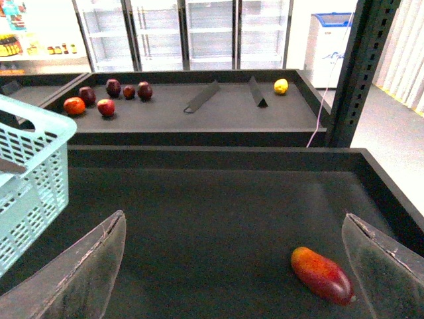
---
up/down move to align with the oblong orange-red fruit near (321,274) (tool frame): 13.2 inches down
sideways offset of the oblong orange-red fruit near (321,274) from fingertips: 7.4 inches right
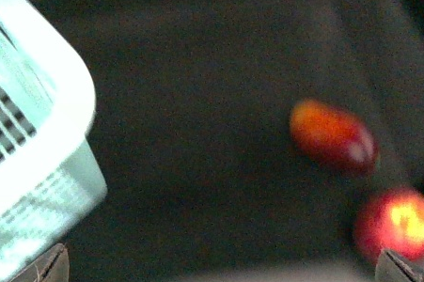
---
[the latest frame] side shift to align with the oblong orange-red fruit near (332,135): 6.2 inches right
